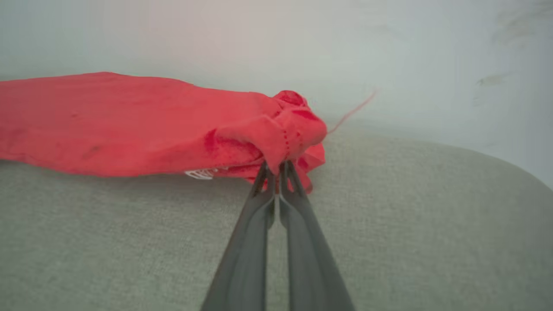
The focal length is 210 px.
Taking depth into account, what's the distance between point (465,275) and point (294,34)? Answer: Approx. 37.3 cm.
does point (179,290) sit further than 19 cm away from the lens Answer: No.
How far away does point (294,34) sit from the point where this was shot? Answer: Approx. 35.3 cm.
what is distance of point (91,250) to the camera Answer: Approx. 14.2 cm.
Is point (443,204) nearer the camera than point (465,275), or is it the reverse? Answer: Point (465,275).
